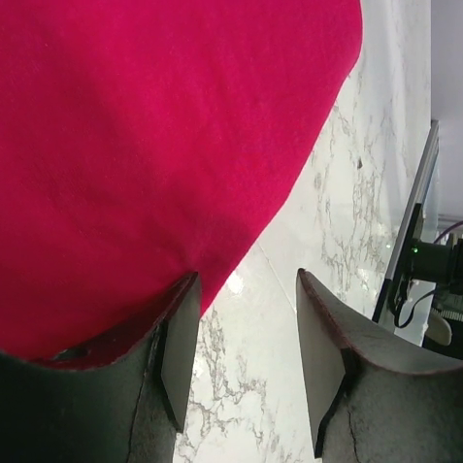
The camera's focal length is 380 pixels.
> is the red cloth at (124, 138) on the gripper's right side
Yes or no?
No.
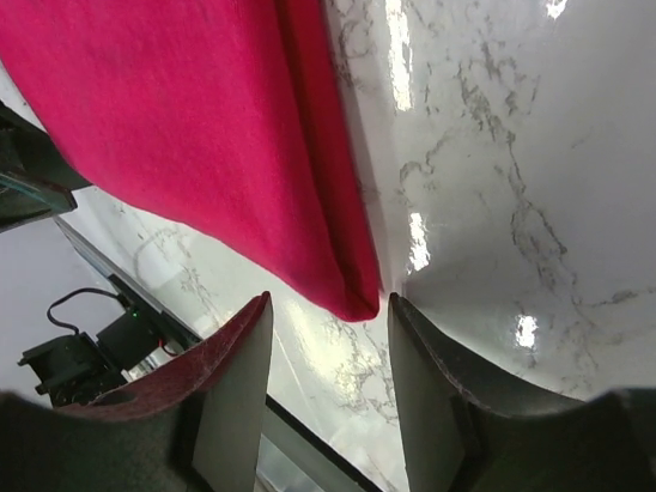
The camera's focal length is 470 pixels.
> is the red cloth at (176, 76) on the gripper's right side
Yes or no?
No.
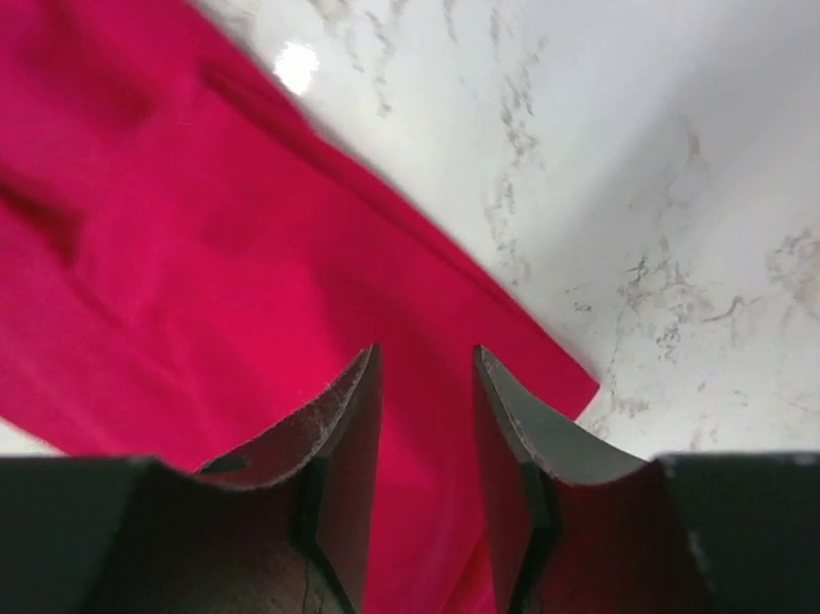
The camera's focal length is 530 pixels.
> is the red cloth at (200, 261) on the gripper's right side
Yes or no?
No.
